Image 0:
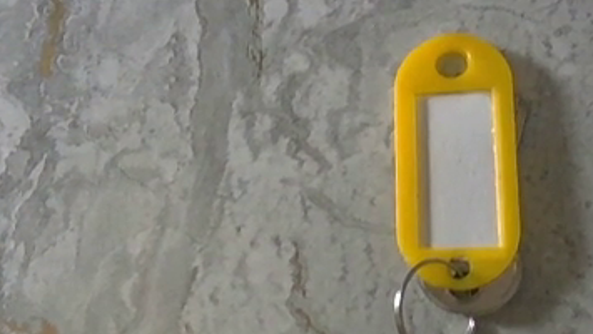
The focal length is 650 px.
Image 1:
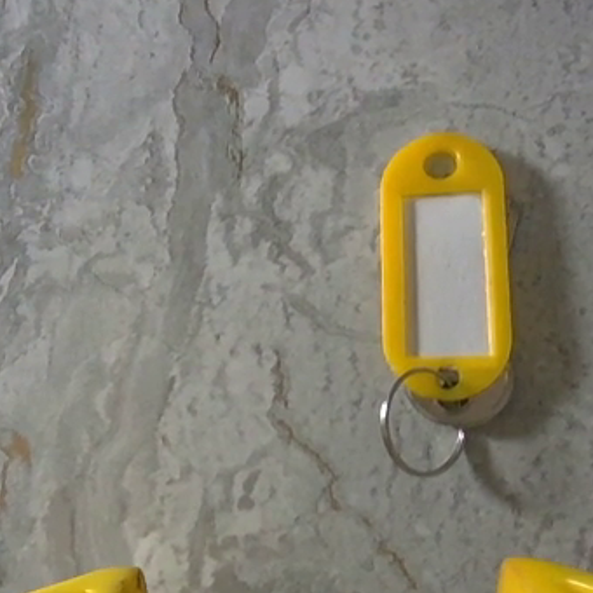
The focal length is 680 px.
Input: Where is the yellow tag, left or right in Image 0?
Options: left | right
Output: right
